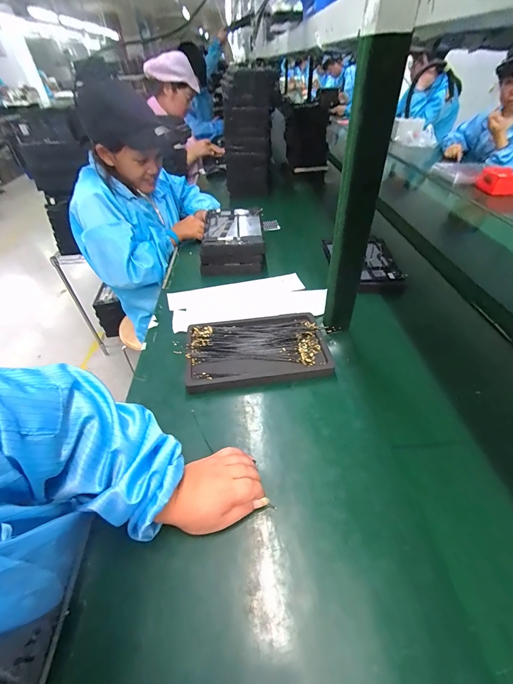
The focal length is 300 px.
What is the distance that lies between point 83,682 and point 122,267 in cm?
78.8

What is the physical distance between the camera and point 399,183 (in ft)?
7.12

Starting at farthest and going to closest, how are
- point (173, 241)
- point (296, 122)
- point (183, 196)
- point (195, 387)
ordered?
point (296, 122)
point (183, 196)
point (173, 241)
point (195, 387)

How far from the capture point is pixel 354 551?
32.0 centimetres

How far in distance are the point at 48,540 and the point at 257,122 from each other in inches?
49.34

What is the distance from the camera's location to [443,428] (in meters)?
0.44

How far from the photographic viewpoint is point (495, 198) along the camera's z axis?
116.6cm

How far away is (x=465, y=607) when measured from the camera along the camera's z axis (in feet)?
0.95

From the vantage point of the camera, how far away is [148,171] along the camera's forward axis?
32.77 inches

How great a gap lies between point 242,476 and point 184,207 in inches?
39.23

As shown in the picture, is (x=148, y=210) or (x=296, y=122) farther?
(x=296, y=122)

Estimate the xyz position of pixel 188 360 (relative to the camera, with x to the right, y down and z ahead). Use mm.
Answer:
(-118, 33, 522)

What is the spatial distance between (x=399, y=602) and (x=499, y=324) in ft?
1.79

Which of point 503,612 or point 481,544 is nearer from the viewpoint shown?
point 503,612

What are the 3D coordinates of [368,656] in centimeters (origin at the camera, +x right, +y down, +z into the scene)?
(10.0, 28.2, 26.1)

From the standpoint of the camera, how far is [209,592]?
0.989 feet

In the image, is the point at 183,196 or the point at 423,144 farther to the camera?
the point at 423,144

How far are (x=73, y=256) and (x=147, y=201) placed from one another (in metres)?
0.65

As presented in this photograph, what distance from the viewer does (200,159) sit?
156.7 centimetres

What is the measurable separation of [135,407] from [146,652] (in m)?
0.23

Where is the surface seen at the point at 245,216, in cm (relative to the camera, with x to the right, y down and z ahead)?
(-3.2, -35.7, 86.9)

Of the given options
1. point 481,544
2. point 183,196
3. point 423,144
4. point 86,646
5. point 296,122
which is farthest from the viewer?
point 423,144

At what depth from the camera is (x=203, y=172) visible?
1540mm
